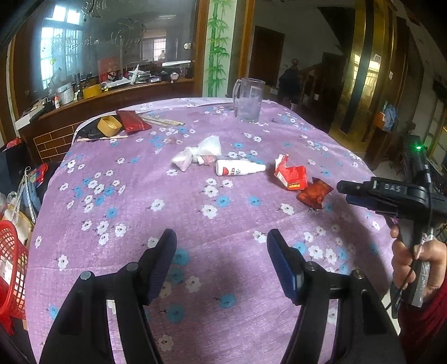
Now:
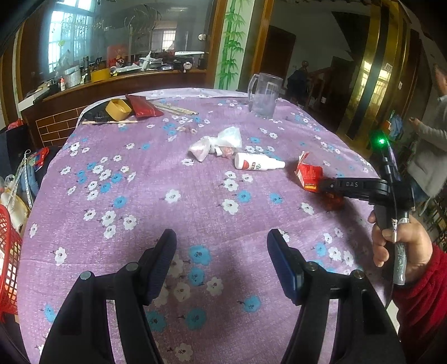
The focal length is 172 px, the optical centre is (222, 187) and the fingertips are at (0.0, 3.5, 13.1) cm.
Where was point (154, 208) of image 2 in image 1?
[141, 217]
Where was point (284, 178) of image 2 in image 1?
[265, 181]
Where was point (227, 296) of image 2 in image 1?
[204, 293]
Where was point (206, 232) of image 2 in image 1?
[186, 236]
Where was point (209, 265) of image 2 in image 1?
[188, 266]
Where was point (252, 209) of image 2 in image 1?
[230, 213]
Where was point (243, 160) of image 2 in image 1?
[222, 167]
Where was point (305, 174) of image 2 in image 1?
[288, 175]
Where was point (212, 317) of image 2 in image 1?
[190, 312]
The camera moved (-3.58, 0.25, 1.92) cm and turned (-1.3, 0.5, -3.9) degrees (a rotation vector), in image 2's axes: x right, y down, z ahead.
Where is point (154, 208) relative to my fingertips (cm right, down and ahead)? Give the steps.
Match in image 1: (141, 217)
Lens distortion: too large to triangulate
Depth ≈ 21.9 cm
Right of the camera ≈ -9.2 cm
Down from the camera ≈ 2.9 cm
From the fingertips = (right, down, depth) − fingertips = (-9.2, 2.9, 21.9) − (0.0, 3.5, 13.1) = (-9.2, -0.6, 8.8) cm
Would closing now pinch that exact spot? no
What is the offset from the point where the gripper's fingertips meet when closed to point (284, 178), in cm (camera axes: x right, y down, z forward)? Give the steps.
Match in image 1: (265, 181)
Lens distortion: too large to triangulate
Depth ≈ 31.0 cm
Right of the camera ≈ 11.8 cm
Down from the camera ≈ -1.6 cm
From the fingertips = (right, down, depth) − fingertips = (11.8, -1.6, 31.0) − (0.0, 3.5, 13.1) = (11.8, -5.1, 17.9) cm
Would closing now pinch that exact spot? no
